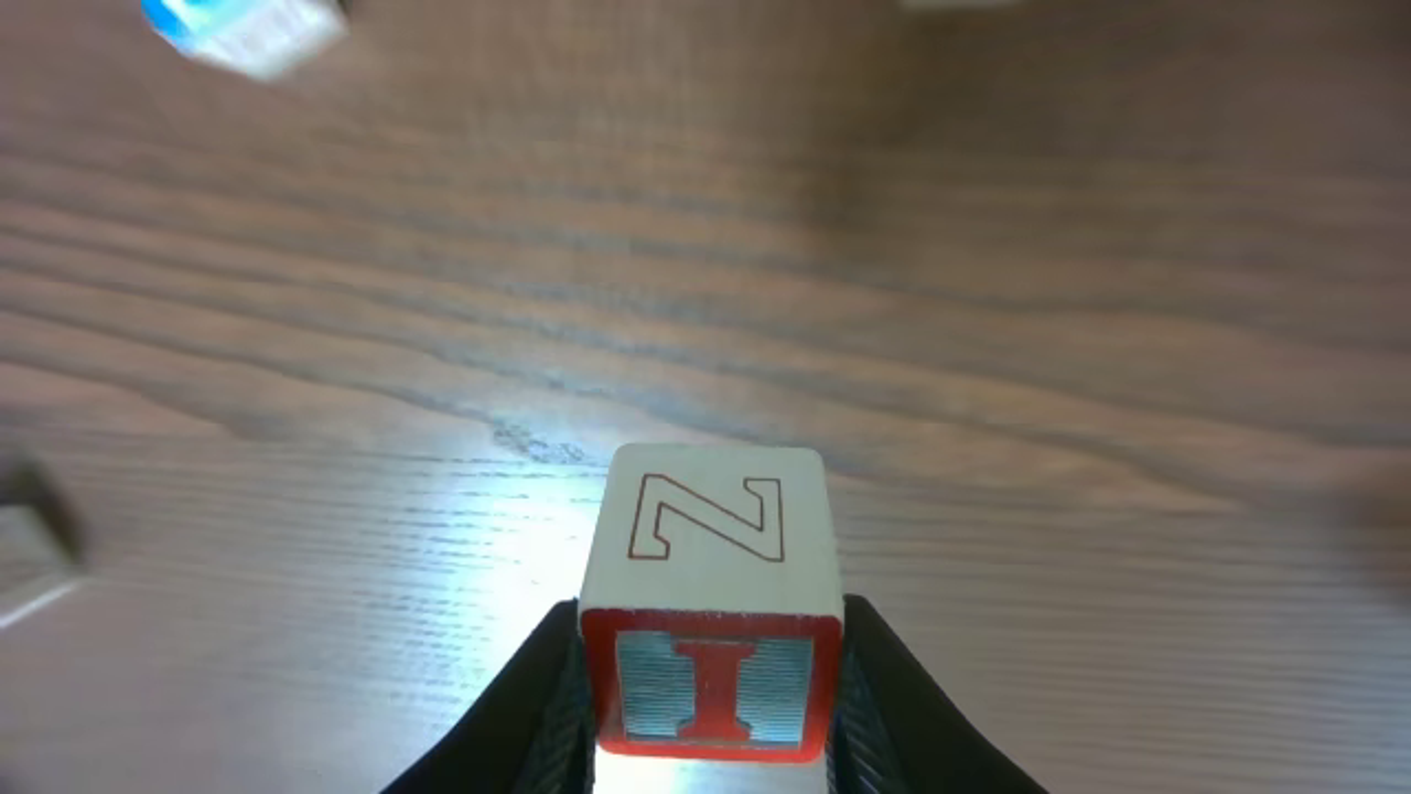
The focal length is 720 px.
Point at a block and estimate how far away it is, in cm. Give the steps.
Pixel: (713, 594)
Edge pixels: (580, 604), (841, 604)
Size in pixels = 841 - 580 = 261 px
True size ≈ 2.9 cm
Distance = focal length · true size / size in pixels = 720 · 2.9 / 261 = 8.0 cm
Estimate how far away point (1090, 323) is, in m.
0.186
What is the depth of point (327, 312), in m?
0.200
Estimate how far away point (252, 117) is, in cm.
19.0
